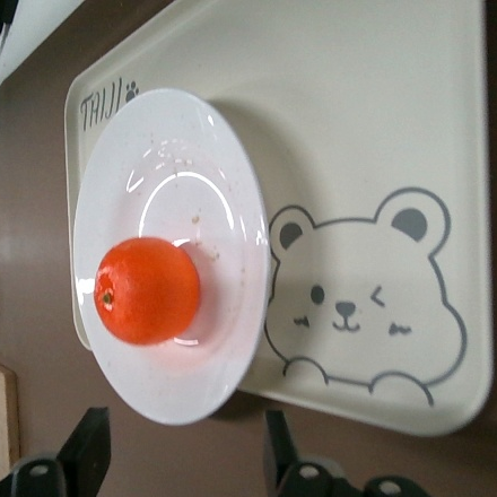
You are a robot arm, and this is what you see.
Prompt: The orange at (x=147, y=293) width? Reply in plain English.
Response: Edge to edge, the orange at (x=147, y=293) spans 6.7 centimeters.

